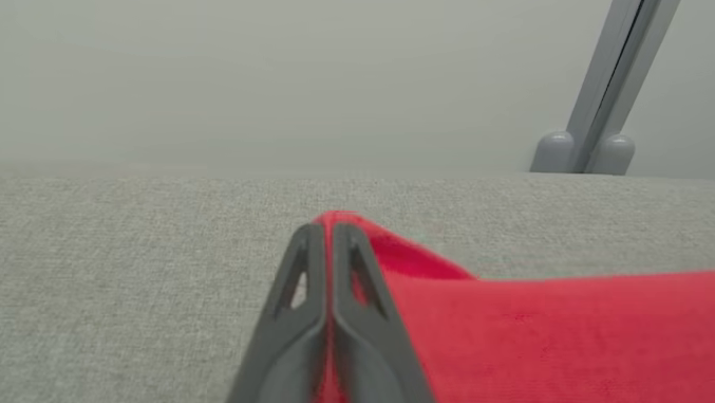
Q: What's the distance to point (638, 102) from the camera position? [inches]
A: 22.8 in.
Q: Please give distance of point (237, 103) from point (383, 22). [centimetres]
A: 18.5 cm
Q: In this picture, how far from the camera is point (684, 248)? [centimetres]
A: I'd estimate 25.2 cm.
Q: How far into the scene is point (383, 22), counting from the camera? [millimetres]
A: It's 519 mm away.
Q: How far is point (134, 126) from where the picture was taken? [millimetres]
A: Point (134, 126) sits about 598 mm away.
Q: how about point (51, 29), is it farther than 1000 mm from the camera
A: No.
